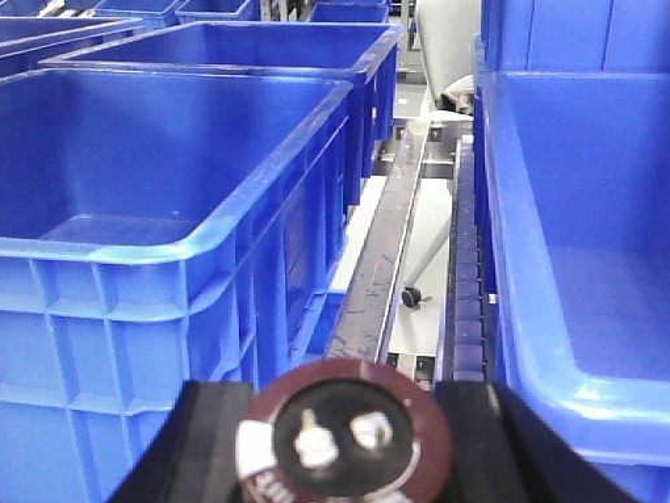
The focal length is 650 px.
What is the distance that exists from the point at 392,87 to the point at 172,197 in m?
0.398

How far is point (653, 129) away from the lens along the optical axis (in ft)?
1.785

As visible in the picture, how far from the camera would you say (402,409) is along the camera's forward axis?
3.67 inches

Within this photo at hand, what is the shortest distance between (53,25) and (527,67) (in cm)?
79.5

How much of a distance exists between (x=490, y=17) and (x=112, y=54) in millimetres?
451

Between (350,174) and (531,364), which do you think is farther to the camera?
(350,174)

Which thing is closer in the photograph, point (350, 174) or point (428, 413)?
point (428, 413)

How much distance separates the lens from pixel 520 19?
1.810ft

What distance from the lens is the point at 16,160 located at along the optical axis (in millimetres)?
598

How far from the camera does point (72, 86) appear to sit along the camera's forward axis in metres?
0.644

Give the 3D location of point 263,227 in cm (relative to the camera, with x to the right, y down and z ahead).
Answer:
(-3.7, -1.2, 33.5)

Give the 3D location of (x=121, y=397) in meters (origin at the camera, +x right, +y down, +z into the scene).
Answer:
(-0.091, 0.062, 0.281)

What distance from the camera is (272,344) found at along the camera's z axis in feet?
1.291

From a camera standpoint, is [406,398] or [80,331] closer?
[406,398]

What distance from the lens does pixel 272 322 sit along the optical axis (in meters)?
0.387

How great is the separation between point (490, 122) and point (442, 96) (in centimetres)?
109.4

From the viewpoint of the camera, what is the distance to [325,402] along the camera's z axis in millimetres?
94

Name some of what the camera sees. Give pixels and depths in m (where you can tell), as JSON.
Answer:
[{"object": "blue bin", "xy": [121, 240]}, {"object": "cylindrical capacitor", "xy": [343, 449], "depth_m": 0.087}]
